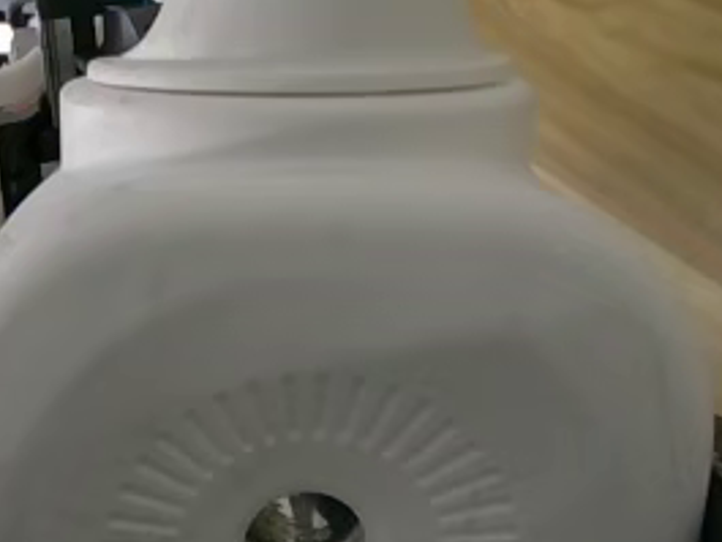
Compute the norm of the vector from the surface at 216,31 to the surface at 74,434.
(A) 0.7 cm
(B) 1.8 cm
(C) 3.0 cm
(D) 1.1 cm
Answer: (C) 3.0 cm
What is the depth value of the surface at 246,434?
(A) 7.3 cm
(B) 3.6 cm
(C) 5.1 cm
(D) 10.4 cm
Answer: (A) 7.3 cm
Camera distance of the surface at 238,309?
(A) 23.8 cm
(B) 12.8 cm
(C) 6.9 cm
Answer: (C) 6.9 cm
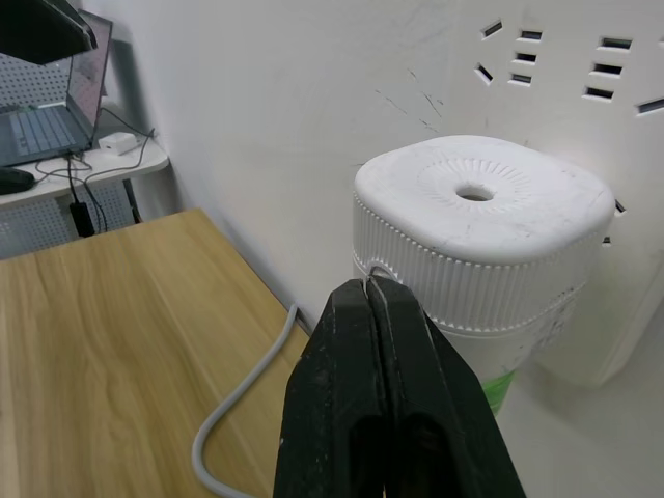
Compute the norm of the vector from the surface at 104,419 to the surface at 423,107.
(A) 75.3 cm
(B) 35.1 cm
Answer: (B) 35.1 cm
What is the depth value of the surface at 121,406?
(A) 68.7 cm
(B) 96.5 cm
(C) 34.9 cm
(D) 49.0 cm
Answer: (C) 34.9 cm
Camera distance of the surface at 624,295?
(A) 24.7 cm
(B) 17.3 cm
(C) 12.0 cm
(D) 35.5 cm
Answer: (C) 12.0 cm
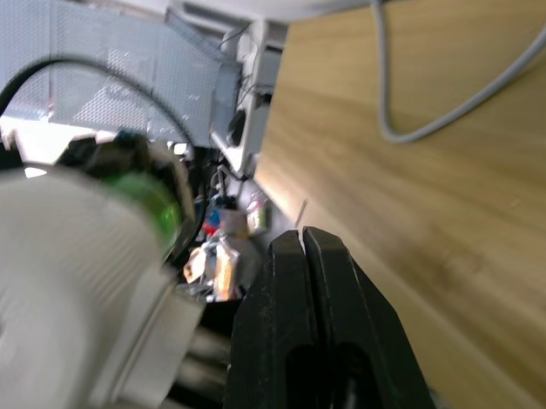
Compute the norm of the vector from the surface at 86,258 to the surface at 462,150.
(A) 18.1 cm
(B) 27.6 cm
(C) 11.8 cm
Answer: (B) 27.6 cm
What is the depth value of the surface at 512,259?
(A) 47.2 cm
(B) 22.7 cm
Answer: (B) 22.7 cm
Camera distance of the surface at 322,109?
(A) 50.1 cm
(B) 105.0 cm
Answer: (A) 50.1 cm
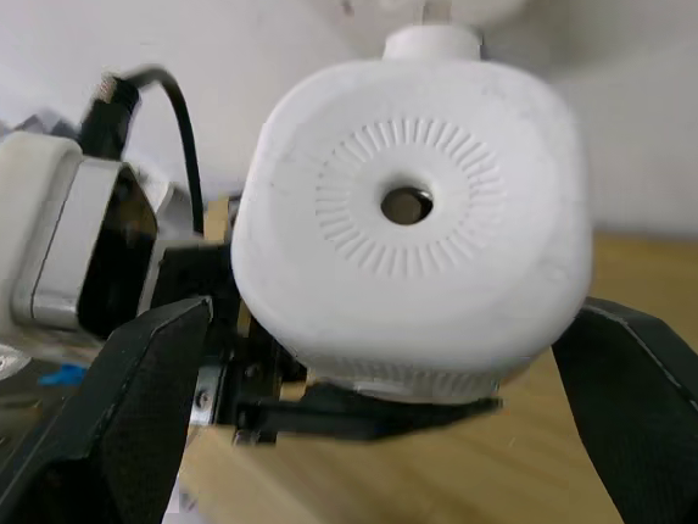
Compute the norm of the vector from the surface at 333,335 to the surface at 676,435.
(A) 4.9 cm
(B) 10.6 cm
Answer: (A) 4.9 cm
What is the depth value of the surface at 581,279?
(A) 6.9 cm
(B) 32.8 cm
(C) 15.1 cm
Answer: (A) 6.9 cm
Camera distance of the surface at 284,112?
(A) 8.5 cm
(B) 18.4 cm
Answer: (A) 8.5 cm
